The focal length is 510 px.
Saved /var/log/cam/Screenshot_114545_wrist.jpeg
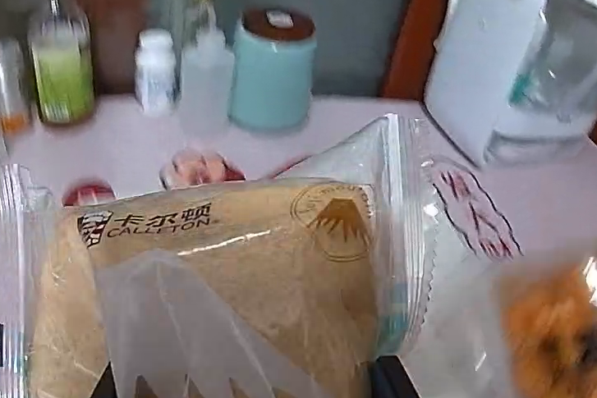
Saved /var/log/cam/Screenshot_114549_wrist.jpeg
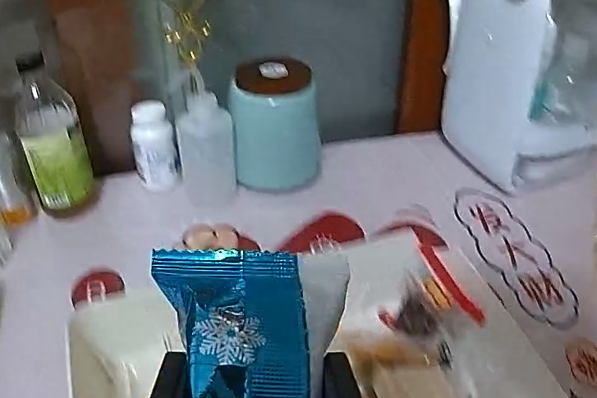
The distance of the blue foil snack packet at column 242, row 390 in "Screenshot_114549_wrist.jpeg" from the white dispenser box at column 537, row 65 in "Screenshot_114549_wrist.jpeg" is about 19.7 in.
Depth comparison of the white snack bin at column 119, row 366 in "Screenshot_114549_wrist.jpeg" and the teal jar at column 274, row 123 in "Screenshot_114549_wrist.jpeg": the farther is the teal jar.
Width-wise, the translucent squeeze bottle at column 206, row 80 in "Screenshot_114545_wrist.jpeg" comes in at 2.3 in.
